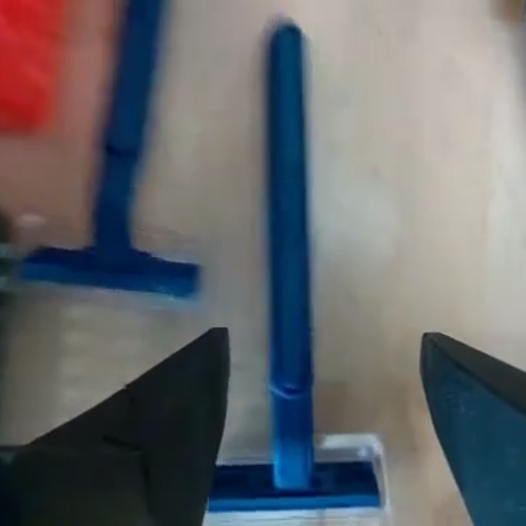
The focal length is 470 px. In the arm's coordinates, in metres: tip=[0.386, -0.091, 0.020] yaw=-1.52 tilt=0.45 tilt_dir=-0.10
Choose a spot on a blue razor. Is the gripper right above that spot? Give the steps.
Blue razor: pixel (285, 278)
Where the gripper would land: (323, 348)
Error right in the picture ≈ -0.010 m
Error up in the picture ≈ 0.017 m
Picture right, in the arm's axes = (cos(yaw), sin(yaw)) = (cos(-1.52), sin(-1.52)) = (0.051, -0.999)
Picture up, in the arm's axes = (-sin(yaw), cos(yaw)) = (0.999, 0.051)
Move = error right × picture right + error up × picture up = -0.010 × (0.051, -0.999) + 0.017 × (0.999, 0.051) = (0.016, 0.011) m
Target = tip + move = (0.386, -0.091) + (0.016, 0.011) = (0.402, -0.080) m
Length of the move = √(0.016² + 0.011²) = 0.019 m
Lined up (within 0.02 m)? 0.019 < 0.02, so yes
